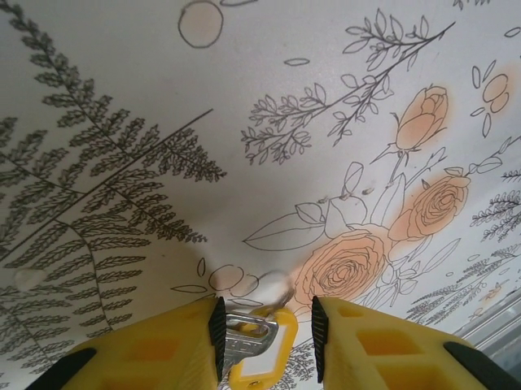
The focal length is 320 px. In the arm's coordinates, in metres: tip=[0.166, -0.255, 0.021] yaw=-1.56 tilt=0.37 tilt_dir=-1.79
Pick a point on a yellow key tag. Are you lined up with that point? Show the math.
Yellow key tag: at (286, 332)
Spot straight below the gripper: (258, 288)
Error right in the picture ≈ 0.010 m
Error up in the picture ≈ -0.024 m
Picture right, in the arm's axes = (cos(yaw), sin(yaw)) = (cos(-1.56), sin(-1.56)) = (0.011, -1.000)
Picture up, in the arm's axes = (-sin(yaw), cos(yaw)) = (1.000, 0.011)
Move = error right × picture right + error up × picture up = 0.010 × (0.011, -1.000) + (-0.024) × (1.000, 0.011) = (-0.024, -0.010) m
Goal = tip + move = (0.166, -0.255) + (-0.024, -0.010) = (0.142, -0.265) m
Length of the move = √((-0.024)² + (-0.010)²) = 0.026 m
Lined up (within 0.02 m)? 0.026 ≥ 0.02, so no
